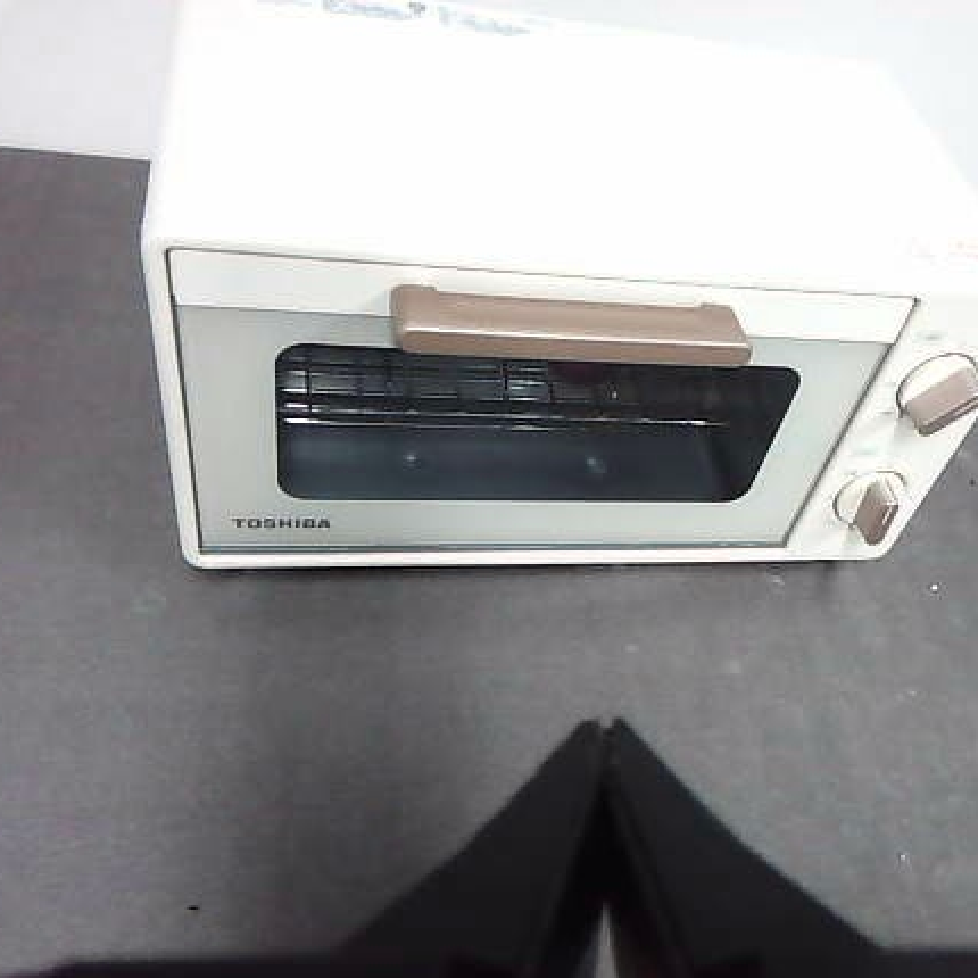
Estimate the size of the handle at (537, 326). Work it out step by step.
Physical span ≈ 13.3 cm
Edges: (392, 317), (749, 341)
Apparent span = √((749 - 392)² + (341 - 317)²) = 358 px
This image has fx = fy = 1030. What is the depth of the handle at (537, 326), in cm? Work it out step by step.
Depth = focal length · physical span / apparent span = 1030 · 13.3 / 358 = 38.3 cm
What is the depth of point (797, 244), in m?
0.421
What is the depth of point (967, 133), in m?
0.829
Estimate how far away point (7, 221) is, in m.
0.650
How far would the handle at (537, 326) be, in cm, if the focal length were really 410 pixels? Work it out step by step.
Depth = focal length · physical span / apparent span = 410 · 13.3 / 358 = 15.2 cm
